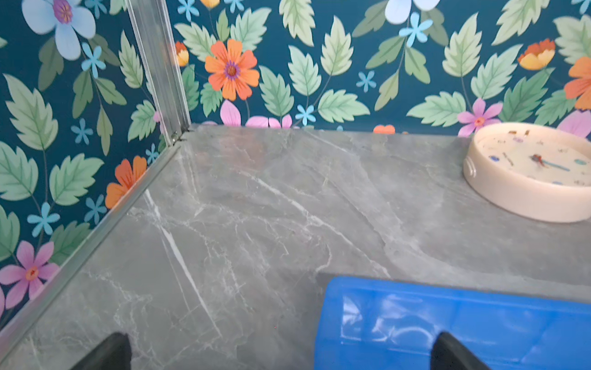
Operator: In terms of depth, which comes first from the camera: the point at (70,246) or the point at (388,146)? Use a full sentence.
Robot: Between the point at (388,146) and the point at (70,246), the nearer to the camera turns out to be the point at (70,246).
Operator: In terms of depth, which comes first from the camera: the point at (87,170) or the point at (279,226)? Use a full sentence.
Robot: Between the point at (279,226) and the point at (87,170), the nearer to the camera turns out to be the point at (279,226).
Operator: dist the point at (549,201) to the point at (388,146)? Use a full sentence.
Robot: The distance of the point at (549,201) from the point at (388,146) is about 18 cm.
Operator: I want to know how far the point at (51,271) is from the camera. Use a full sentence.
Robot: The range from the camera to the point at (51,271) is 32 cm.
Operator: Distance of the point at (549,201) from the lens? Use a full sentence.
Robot: The point at (549,201) sits 29 cm from the camera.
Operator: Is the point at (47,7) less than 19 cm away from where the picture was taken? Reply YES or NO.
Robot: NO
Operator: Length of the straight line joining the point at (47,7) and the point at (279,226)? Use a full sentence.
Robot: Between the point at (47,7) and the point at (279,226), the distance is 32 cm.
